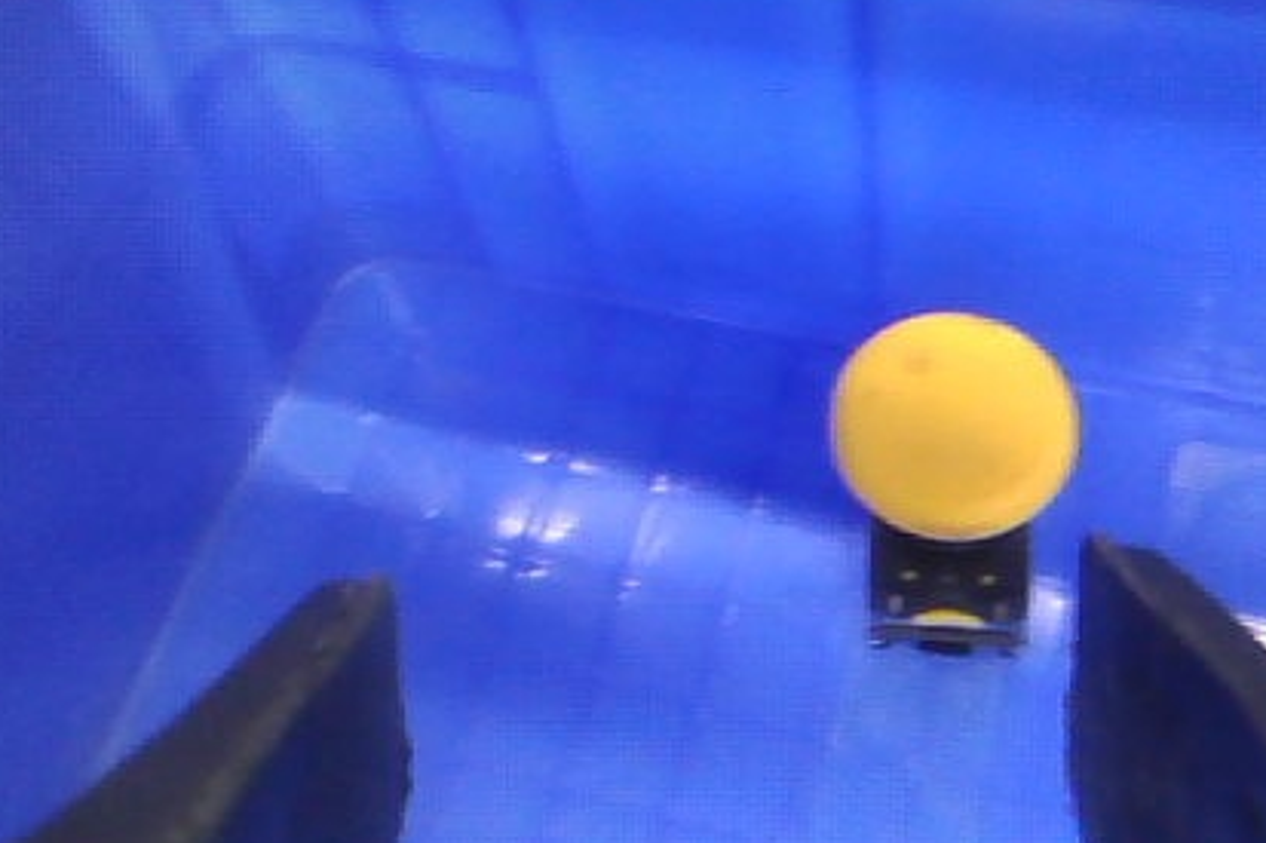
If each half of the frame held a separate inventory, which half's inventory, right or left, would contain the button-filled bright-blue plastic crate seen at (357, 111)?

left

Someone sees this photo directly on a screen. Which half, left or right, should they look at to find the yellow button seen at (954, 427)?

right

